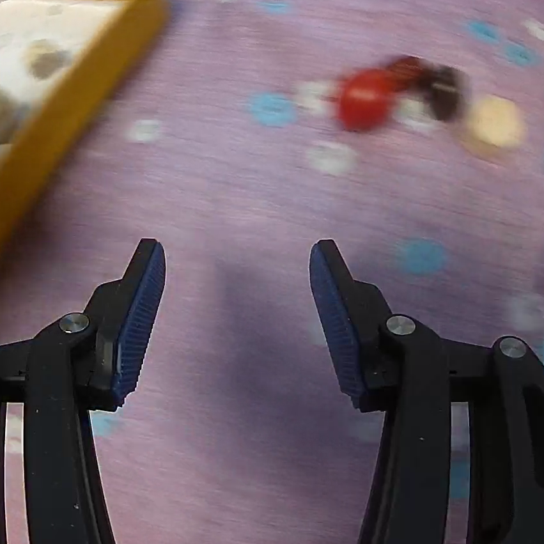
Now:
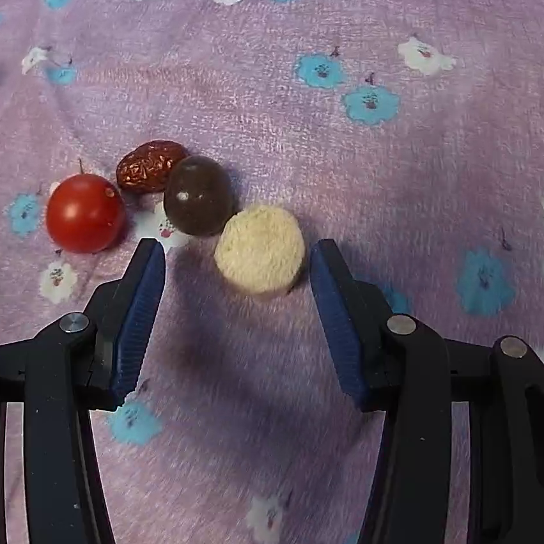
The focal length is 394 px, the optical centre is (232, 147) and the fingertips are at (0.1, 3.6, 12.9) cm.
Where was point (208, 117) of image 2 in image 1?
[425, 48]
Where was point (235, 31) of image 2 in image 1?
out of view
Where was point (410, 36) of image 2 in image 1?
[531, 18]
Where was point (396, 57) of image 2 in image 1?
[526, 30]
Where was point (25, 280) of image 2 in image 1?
[294, 160]
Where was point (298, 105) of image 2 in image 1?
[480, 49]
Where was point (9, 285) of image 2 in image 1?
[273, 166]
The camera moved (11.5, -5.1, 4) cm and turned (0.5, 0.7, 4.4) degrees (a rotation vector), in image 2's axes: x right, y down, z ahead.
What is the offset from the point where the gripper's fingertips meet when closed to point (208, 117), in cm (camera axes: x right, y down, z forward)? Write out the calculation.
Same point in image 1: (425, 48)
Lens distortion: too large to triangulate
Depth ≈ 16.7 cm
Right of the camera = (x - centre x) * depth / focal length = (208 - 232) * 16.7 / 394 = -1.0 cm
Down from the camera = (y - centre y) * depth / focal length = (117 - 147) * 16.7 / 394 = -1.3 cm
Offset = (right, down, depth) - fingertips = (-1.0, -1.3, 16.7) - (0.1, 3.6, 12.9) = (-1.1, -4.9, 3.8) cm
Between the fingers? no
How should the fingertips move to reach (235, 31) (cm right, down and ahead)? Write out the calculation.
Same point in image 1: out of view, so can't triangulate
Depth ≈ 19.7 cm
Right of the camera ≈ 0.1 cm
Down from the camera ≈ -6.0 cm
Offset = (right, down, depth) - fingertips = (0.1, -6.0, 19.7) - (0.1, 3.6, 12.9) = (0.0, -9.6, 6.8) cm
Between the fingers? no
